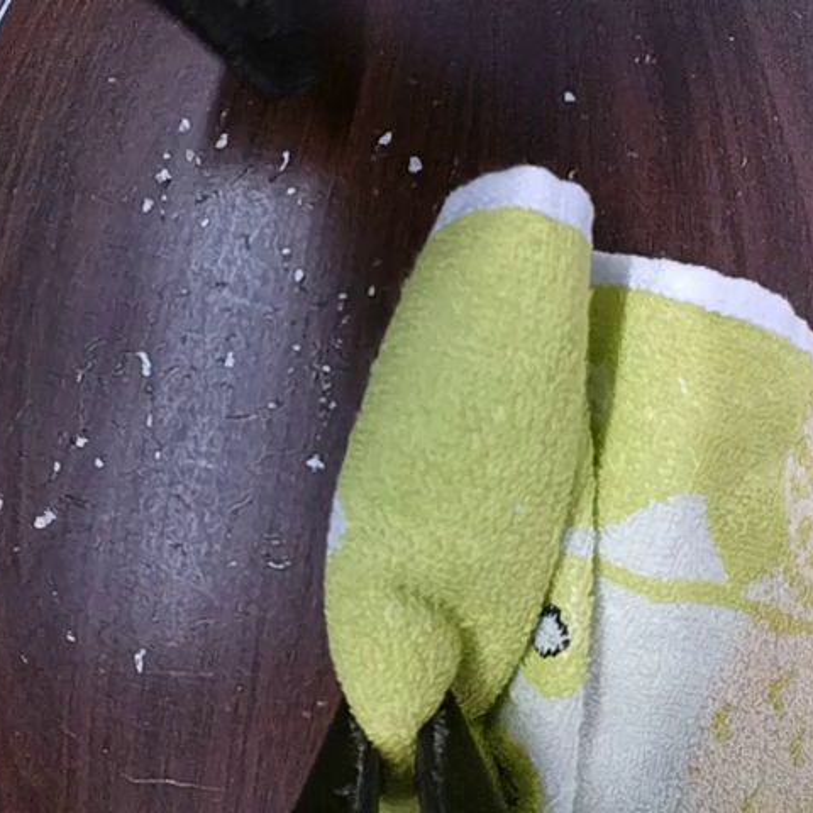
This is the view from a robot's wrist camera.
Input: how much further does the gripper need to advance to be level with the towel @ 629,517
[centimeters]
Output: Around 0.9 centimeters forward.
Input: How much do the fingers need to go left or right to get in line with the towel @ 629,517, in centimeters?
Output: 3.6 centimeters to the right, roughly.
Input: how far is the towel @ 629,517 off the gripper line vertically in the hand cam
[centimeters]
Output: Shift 3.6 centimeters up to line up.
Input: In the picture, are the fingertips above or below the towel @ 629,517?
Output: The fingertips appear below the towel @ 629,517 in the picture.
